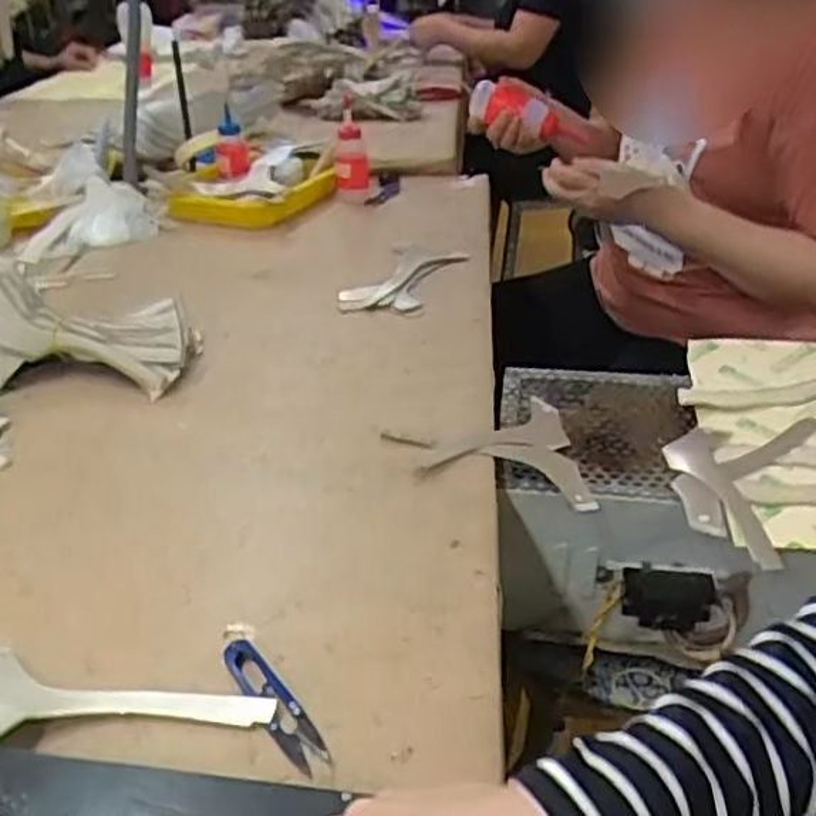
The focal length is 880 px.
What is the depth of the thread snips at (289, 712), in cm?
50.1
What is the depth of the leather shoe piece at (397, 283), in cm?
106.8
